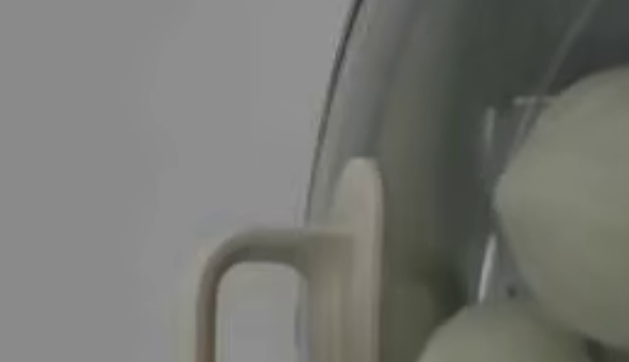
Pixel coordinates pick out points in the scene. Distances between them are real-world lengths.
d(the point at 270,353, the point at 265,206) ... 9.7 cm
the point at 265,206 distance from viewpoint ... 53.4 cm
lens-to-point at 270,353 distance ... 52.9 cm
distance from camera to the point at 62,64 ... 50.6 cm
